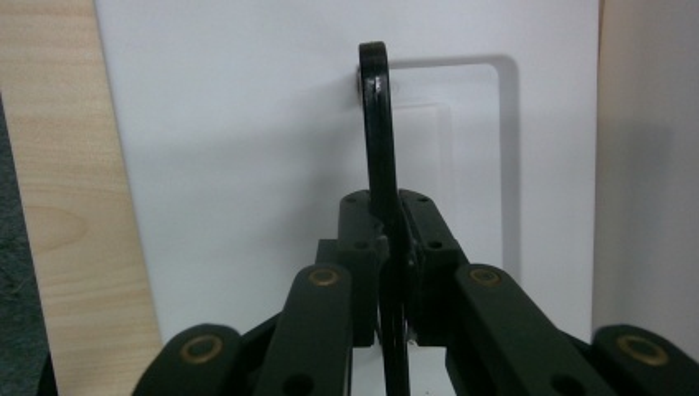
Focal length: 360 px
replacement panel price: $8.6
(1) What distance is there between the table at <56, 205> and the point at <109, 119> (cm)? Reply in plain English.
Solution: About 4.1 cm.
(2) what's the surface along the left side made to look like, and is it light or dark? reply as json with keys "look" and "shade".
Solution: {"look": "wood grain", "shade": "light"}
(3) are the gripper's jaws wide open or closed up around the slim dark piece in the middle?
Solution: they're closed up around it.
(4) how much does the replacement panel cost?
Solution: it costs $8.6
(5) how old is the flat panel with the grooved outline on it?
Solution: i can't tell its age from a photo.
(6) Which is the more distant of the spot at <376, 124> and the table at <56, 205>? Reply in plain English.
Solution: The table, it's more distant.
